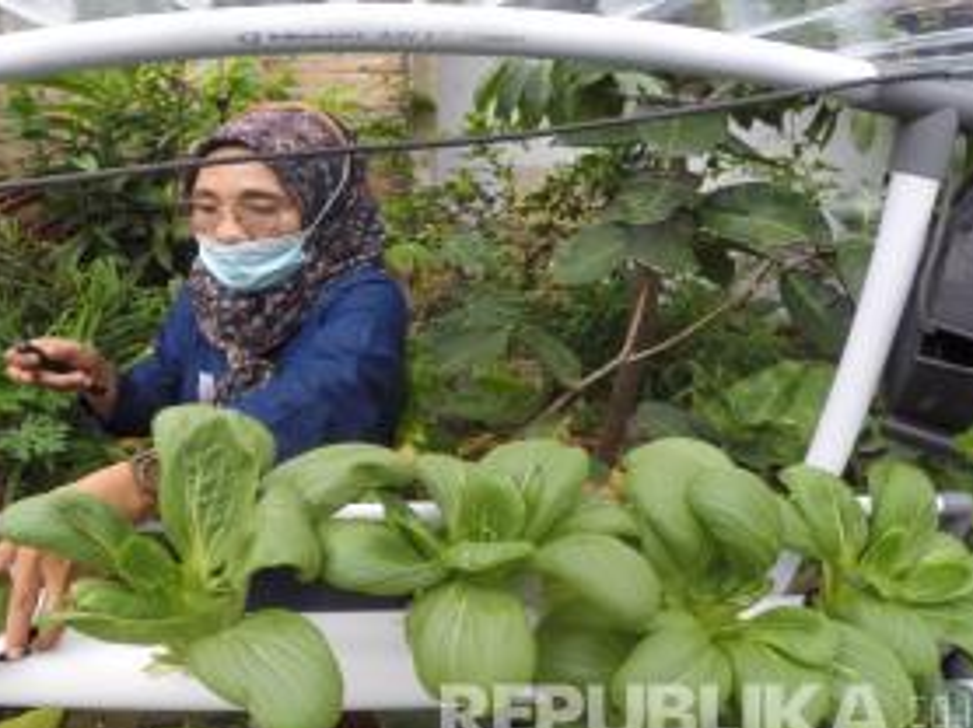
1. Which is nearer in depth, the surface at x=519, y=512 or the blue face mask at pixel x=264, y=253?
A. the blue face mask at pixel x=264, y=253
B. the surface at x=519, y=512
B
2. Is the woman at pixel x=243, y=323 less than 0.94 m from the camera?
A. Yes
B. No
B
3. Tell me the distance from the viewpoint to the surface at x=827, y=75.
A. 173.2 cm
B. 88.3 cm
B
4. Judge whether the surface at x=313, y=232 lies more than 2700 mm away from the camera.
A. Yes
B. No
B
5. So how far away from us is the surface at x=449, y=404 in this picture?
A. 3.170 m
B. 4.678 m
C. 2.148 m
C
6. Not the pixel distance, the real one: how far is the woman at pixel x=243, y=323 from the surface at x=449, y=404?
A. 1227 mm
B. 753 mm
B
